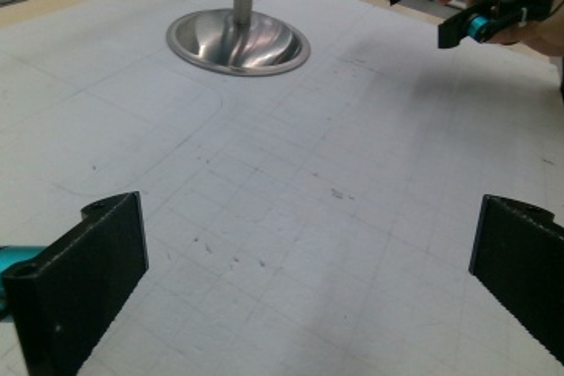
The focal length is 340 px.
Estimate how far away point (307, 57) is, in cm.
35.3
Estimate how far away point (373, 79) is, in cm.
34.3
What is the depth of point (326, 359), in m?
0.153
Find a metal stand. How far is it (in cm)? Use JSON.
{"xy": [234, 41], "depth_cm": 33.8}
